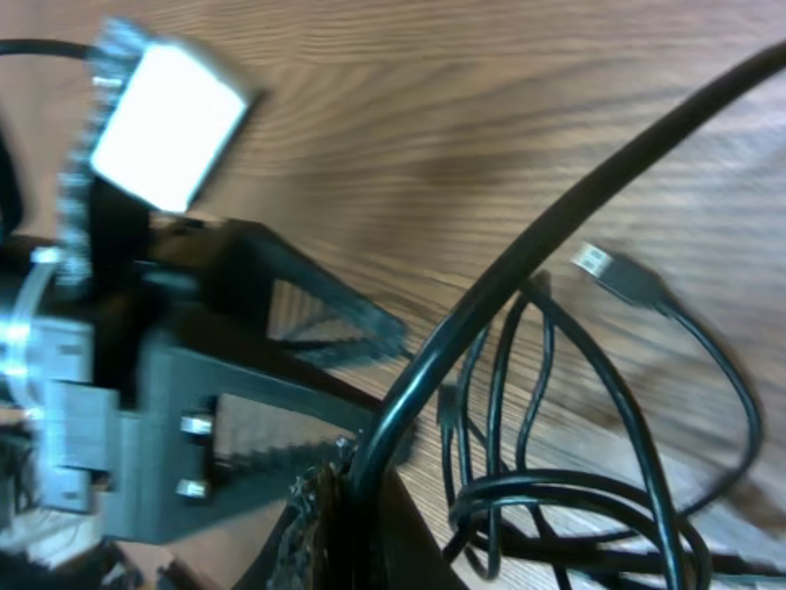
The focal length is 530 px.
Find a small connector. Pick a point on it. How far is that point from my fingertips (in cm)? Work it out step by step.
Where the fingertips would meet: pixel (364, 487), depth ≈ 9.5 cm
Small connector: pixel (619, 272), depth ≈ 24.4 cm
Forward = object depth - fingertip depth = 24.4 - 9.5 = 14.9 cm
Right of the fingertips ≈ 11.7 cm
Down from the fingertips ≈ -4.4 cm
Total distance = √(forward² + right² + down²) = √(14.9² + 11.7² + (-4.4)²) = 19.4 cm
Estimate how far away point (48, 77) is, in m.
0.693
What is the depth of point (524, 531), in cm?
28.4
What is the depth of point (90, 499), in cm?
13.9
